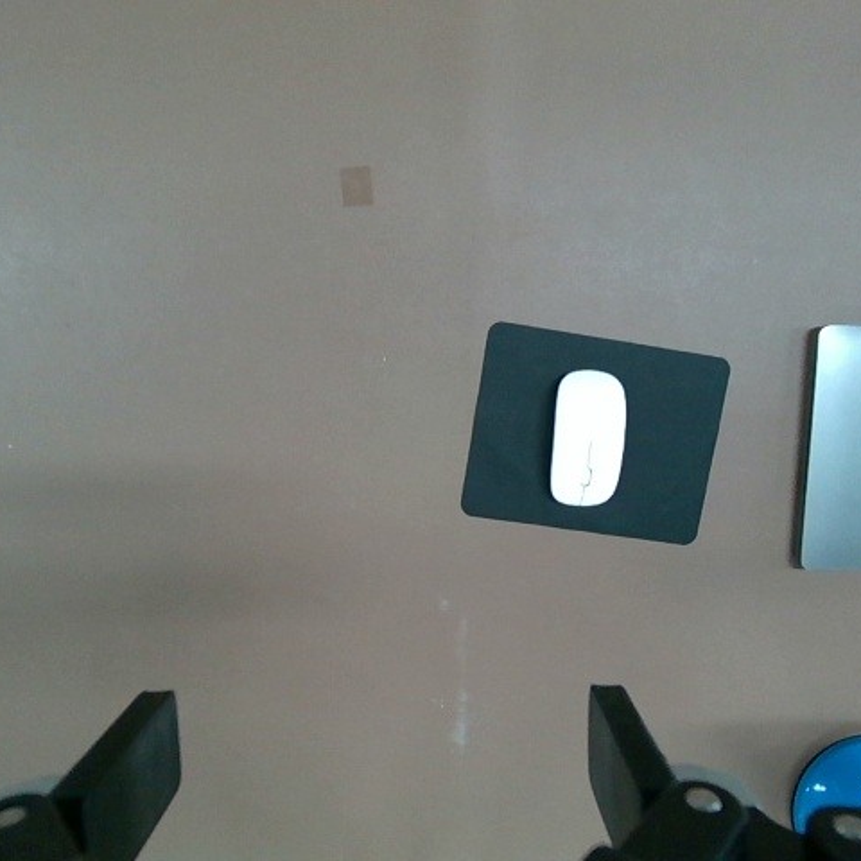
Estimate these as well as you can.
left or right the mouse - right
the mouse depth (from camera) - 57.1 cm
